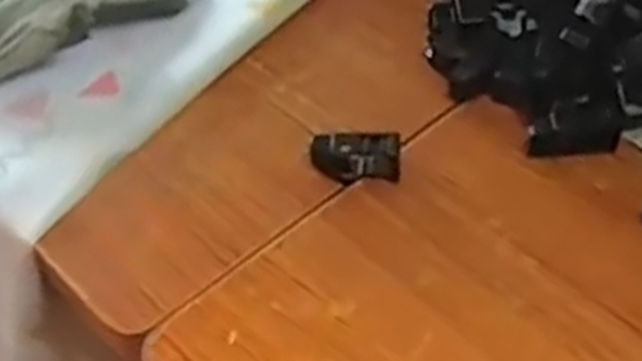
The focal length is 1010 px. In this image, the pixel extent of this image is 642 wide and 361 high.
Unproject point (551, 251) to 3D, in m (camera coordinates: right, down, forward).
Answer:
(0.119, 0.037, 0.518)

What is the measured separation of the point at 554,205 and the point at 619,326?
3.10 inches

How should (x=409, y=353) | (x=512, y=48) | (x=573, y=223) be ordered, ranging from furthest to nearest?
(x=512, y=48) > (x=573, y=223) > (x=409, y=353)

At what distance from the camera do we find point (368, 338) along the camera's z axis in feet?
1.592

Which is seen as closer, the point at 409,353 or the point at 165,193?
the point at 409,353

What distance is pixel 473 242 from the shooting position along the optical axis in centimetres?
51.9

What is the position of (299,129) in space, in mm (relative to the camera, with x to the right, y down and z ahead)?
(-12, -29, 584)

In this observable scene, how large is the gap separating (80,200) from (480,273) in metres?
0.222

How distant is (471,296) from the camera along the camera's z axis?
0.497 metres

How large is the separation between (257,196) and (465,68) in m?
0.142

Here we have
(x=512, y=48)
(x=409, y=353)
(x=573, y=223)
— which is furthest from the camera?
(x=512, y=48)

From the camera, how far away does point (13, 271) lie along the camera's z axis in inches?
21.78

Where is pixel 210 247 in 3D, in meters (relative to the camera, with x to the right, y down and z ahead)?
(-0.057, 0.035, 0.528)

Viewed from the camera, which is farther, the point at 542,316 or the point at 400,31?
the point at 400,31

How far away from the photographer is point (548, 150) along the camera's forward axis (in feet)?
1.805

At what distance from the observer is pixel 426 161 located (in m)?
0.557

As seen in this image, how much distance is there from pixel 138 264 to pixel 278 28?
193 millimetres

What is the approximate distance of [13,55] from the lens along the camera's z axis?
60.8 cm

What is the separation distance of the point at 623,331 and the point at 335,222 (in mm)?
156

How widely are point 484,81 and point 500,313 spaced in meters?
0.153

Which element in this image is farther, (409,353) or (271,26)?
(271,26)

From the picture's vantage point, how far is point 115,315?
50.4 cm

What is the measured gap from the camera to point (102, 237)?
0.541 m
